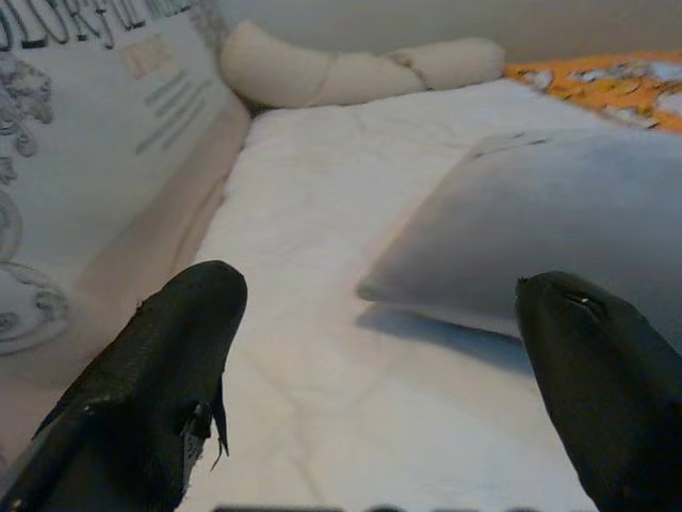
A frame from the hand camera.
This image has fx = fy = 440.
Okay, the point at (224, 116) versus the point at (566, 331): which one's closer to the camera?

The point at (566, 331).

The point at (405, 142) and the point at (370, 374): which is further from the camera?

The point at (405, 142).

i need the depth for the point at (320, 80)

Approx. 105.6 centimetres.

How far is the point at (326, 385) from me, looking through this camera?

Approx. 33.9 centimetres.

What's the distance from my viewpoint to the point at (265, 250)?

Approx. 52.9 centimetres.

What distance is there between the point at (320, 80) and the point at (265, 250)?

Approx. 67.6 centimetres.

